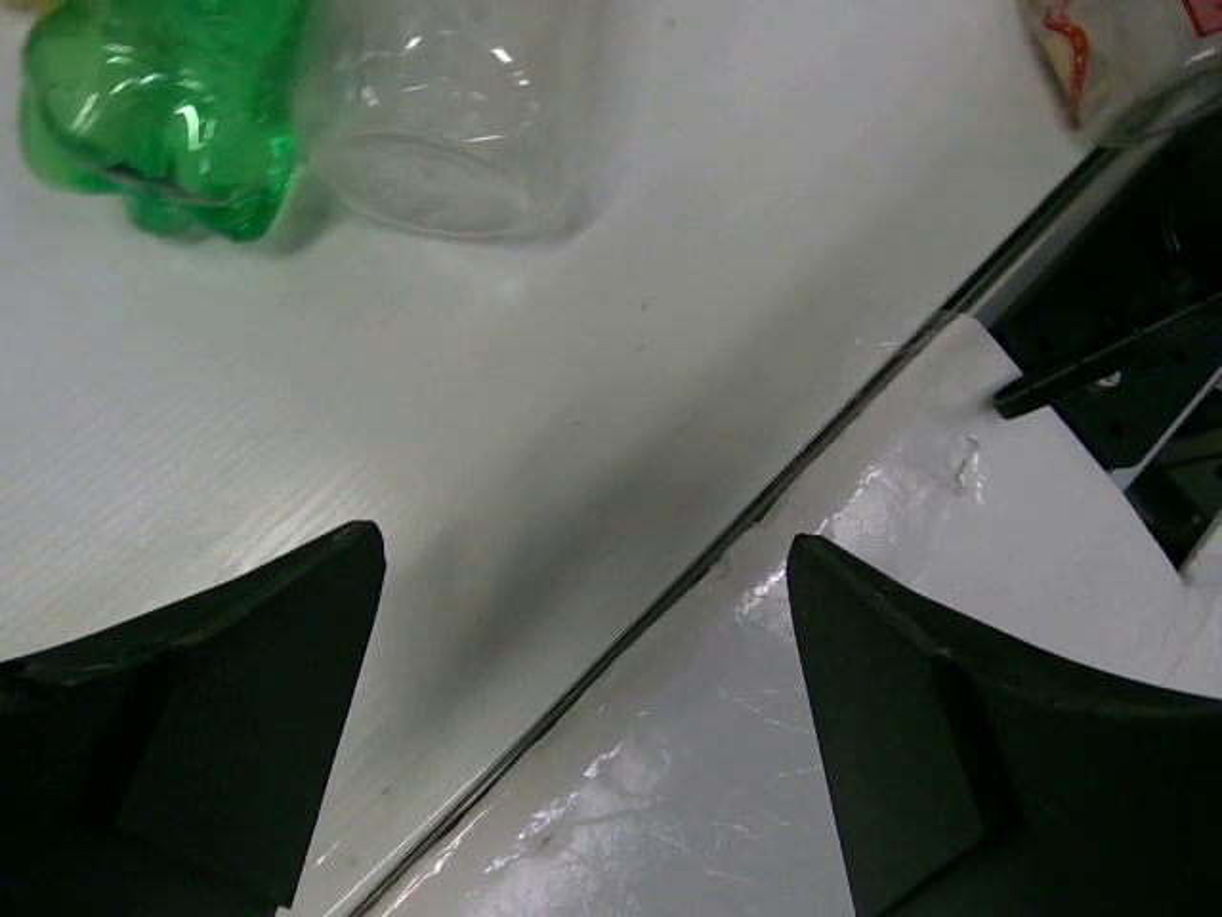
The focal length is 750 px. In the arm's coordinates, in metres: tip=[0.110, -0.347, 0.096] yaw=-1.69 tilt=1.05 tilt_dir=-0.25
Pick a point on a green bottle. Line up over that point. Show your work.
Green bottle: at (155, 100)
Where the gripper would land: (533, 559)
Gap right in the picture ≈ -0.098 m
Gap up in the picture ≈ 0.106 m
Picture right, in the arm's axes = (cos(yaw), sin(yaw)) = (cos(-1.69), sin(-1.69)) = (-0.119, -0.993)
Picture up, in the arm's axes = (-sin(yaw), cos(yaw)) = (0.993, -0.119)
Move = gap right × picture right + gap up × picture up = -0.098 × (-0.119, -0.993) + 0.106 × (0.993, -0.119) = (0.117, 0.085) m
New position = tip + move = (0.110, -0.347) + (0.117, 0.085) = (0.227, -0.262) m
Length of the move = √(0.117² + 0.085²) = 0.145 m
Lined up already (within 0.02 m)? 0.145 ≥ 0.02, so no
